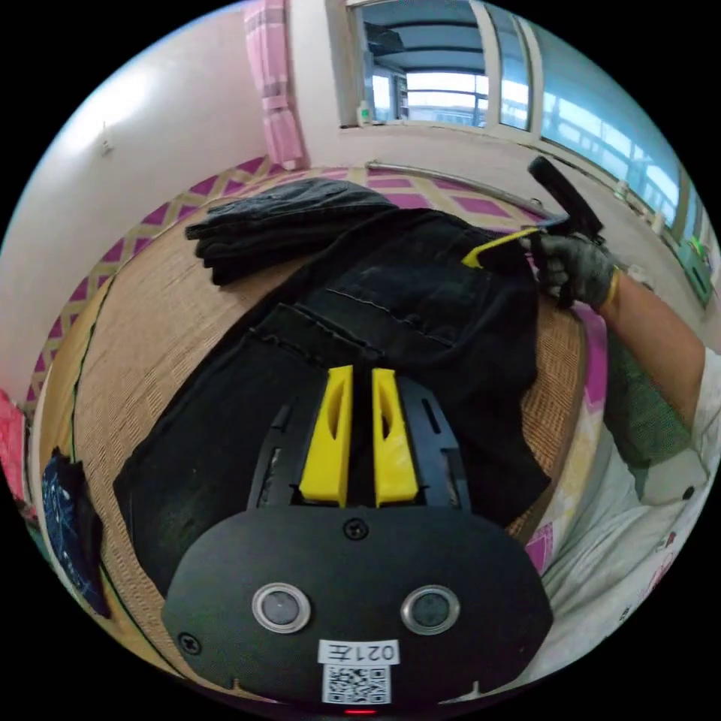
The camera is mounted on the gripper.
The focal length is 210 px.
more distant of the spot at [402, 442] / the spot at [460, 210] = the spot at [460, 210]
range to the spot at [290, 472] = 7 cm
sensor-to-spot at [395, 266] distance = 26 cm
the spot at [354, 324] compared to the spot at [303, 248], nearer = the spot at [354, 324]
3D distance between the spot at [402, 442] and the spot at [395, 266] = 25 cm
